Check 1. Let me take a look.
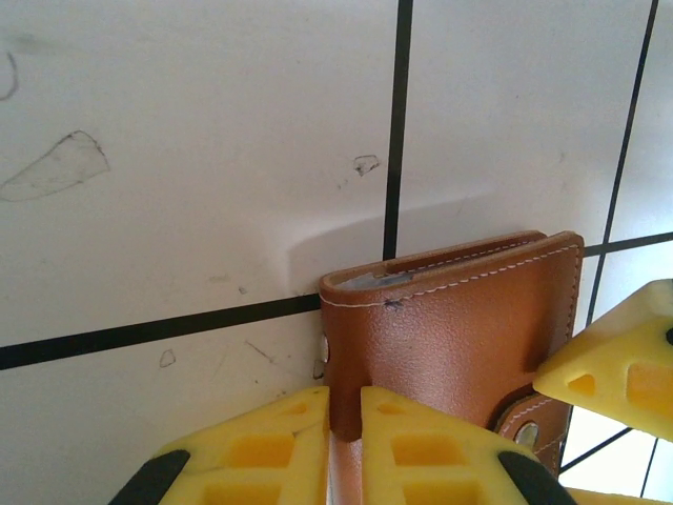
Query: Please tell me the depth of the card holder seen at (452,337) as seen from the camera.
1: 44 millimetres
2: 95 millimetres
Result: 2
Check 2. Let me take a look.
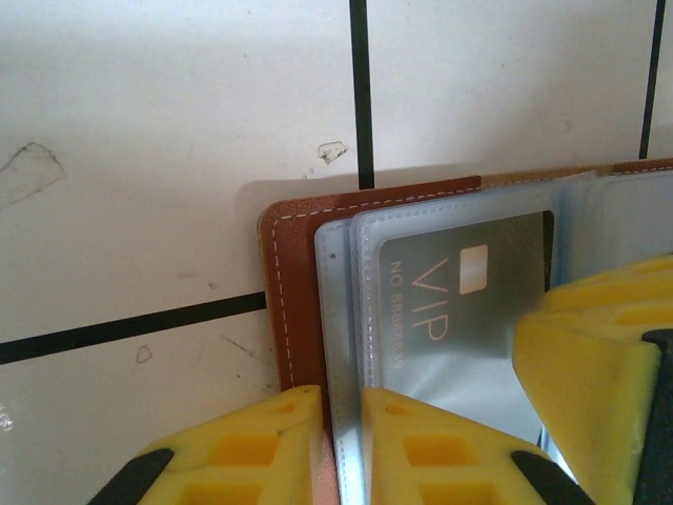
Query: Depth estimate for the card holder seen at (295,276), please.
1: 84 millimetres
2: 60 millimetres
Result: 1
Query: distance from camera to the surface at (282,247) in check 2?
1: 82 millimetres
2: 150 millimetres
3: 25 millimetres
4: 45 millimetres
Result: 1
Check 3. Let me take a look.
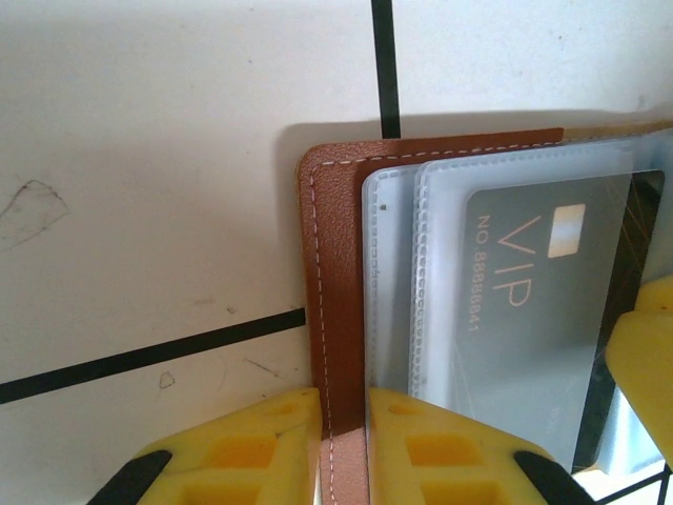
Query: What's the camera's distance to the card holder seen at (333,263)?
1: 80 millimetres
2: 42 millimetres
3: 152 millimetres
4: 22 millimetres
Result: 1
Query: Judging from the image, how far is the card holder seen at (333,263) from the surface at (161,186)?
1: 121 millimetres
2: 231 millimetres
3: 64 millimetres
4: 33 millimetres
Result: 4
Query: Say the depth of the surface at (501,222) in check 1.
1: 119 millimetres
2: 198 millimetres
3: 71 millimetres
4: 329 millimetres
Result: 1
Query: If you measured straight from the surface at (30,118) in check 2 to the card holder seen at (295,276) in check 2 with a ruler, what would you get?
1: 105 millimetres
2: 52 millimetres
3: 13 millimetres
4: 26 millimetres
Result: 2
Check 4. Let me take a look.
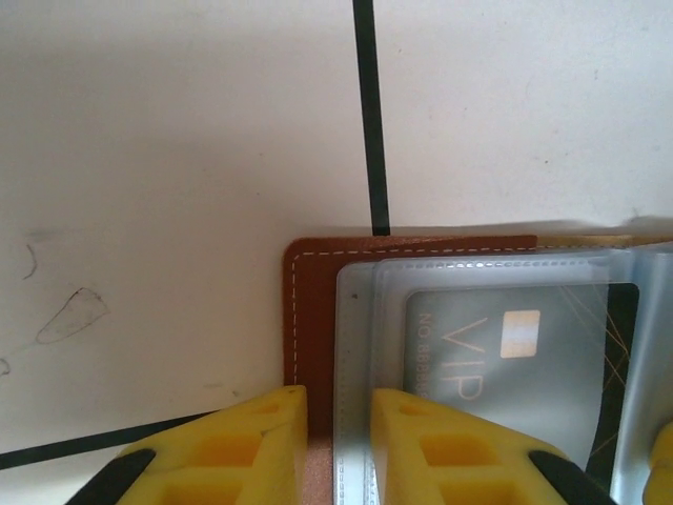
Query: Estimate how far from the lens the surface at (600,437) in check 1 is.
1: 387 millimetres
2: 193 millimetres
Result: 2
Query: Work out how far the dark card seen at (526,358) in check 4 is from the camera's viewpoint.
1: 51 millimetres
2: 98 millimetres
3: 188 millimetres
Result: 2
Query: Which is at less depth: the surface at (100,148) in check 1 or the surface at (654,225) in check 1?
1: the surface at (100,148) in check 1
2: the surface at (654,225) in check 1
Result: 1
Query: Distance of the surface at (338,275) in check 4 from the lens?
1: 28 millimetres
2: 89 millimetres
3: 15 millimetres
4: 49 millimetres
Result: 2
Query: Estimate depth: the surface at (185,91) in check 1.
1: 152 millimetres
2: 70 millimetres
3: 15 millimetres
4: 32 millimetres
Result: 2
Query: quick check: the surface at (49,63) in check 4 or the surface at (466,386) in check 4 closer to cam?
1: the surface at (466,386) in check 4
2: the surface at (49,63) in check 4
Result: 2
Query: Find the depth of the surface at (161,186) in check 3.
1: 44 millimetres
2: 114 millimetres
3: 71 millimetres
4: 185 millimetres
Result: 3
